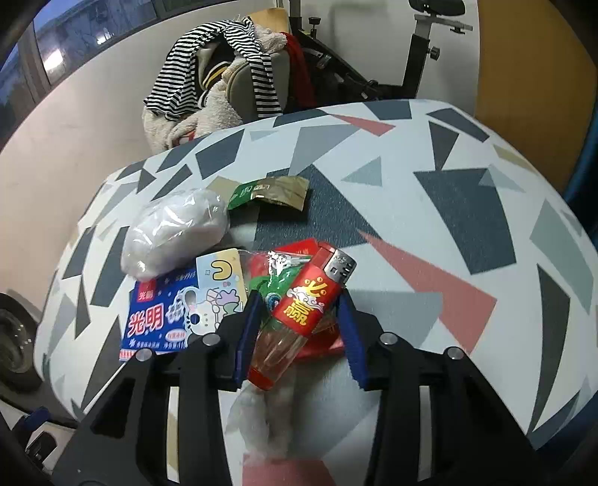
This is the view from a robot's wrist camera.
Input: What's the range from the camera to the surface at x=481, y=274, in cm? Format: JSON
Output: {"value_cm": 14.8}
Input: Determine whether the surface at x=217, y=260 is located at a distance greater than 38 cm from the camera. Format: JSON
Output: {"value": false}
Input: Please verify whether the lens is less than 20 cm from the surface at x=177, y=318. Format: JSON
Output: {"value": true}
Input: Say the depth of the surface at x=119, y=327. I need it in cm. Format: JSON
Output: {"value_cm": 19.0}
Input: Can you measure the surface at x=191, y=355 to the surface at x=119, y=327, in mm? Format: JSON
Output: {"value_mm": 219}
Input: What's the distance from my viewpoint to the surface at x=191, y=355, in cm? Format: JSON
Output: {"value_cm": 6.7}
